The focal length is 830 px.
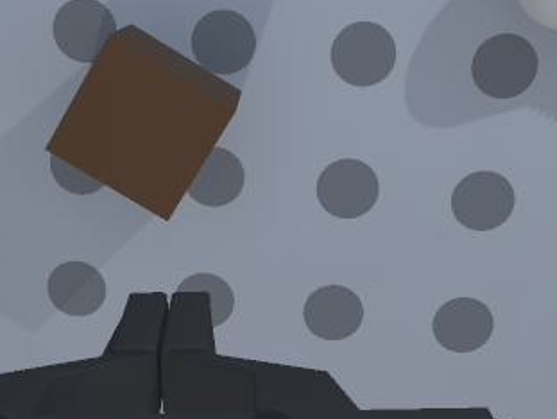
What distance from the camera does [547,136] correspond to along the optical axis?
28.9 cm

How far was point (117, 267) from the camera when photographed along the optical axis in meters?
0.304

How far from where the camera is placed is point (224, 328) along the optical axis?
0.311 metres

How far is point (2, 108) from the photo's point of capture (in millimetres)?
286

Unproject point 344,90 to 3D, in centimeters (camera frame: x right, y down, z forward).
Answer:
(2.3, -4.1, 28.4)

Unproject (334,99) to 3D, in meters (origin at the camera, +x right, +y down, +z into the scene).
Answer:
(0.019, -0.038, 0.285)

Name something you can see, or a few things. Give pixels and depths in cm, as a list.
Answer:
- block (144,120): 25.0 cm

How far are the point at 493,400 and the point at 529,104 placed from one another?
0.112 m

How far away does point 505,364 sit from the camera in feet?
1.031

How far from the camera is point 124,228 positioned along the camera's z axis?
0.299 meters

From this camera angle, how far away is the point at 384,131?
288 millimetres

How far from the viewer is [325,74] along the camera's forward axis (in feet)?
0.927

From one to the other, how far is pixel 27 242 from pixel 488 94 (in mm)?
172

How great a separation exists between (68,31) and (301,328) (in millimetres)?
136
